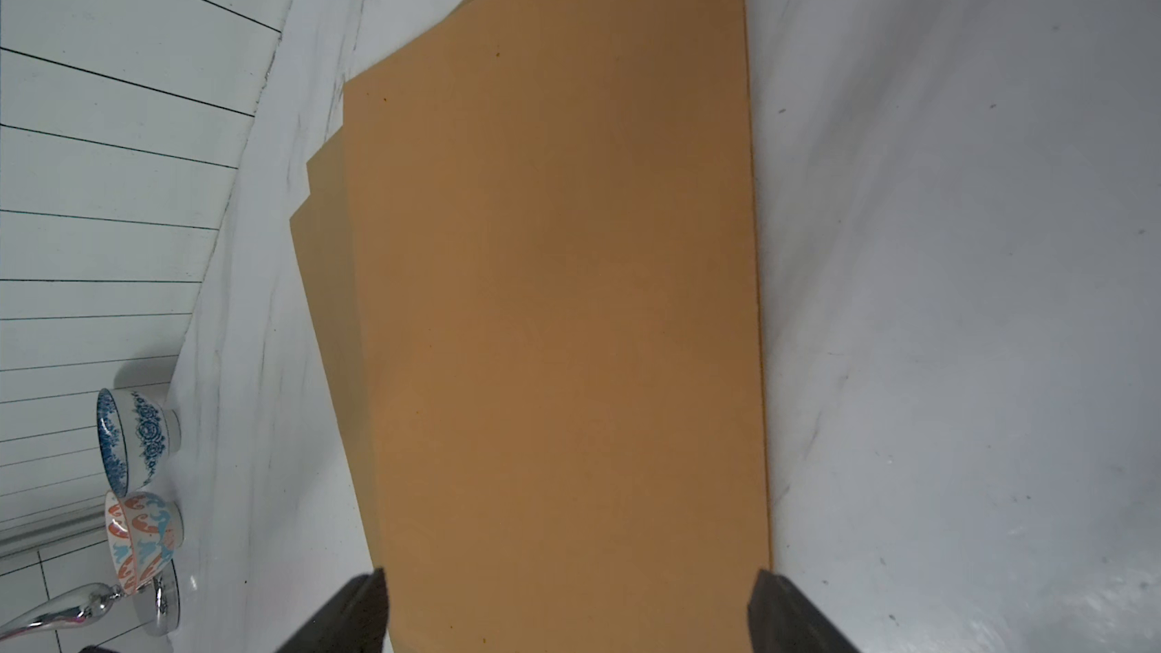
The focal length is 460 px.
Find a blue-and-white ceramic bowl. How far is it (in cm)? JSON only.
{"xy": [136, 426], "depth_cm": 51.7}
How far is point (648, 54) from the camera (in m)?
0.183
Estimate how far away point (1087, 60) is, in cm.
11.8
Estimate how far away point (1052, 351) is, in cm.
12.6
